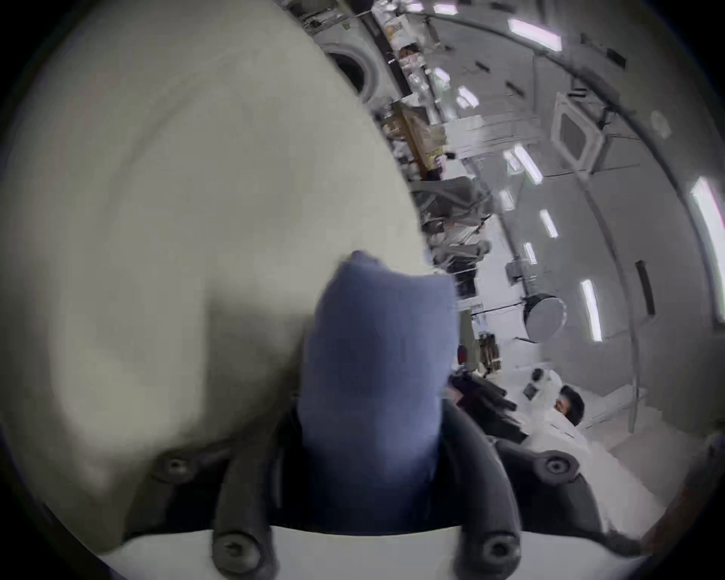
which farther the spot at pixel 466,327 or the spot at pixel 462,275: The spot at pixel 462,275
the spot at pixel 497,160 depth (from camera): 5.51 m
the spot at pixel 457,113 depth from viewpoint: 5.00 m
